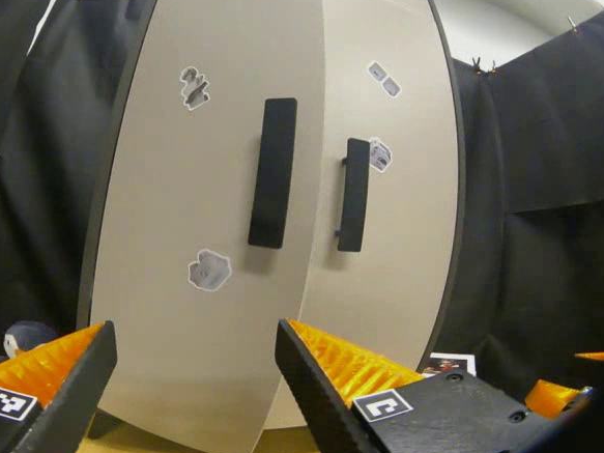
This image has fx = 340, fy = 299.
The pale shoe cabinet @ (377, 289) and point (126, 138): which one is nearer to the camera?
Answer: point (126, 138)
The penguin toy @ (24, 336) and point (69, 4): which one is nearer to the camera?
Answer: penguin toy @ (24, 336)
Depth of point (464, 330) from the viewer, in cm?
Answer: 122.9
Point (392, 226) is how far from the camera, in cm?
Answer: 43.1
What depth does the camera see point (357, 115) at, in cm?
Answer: 40.1
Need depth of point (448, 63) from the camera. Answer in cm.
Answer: 46.1
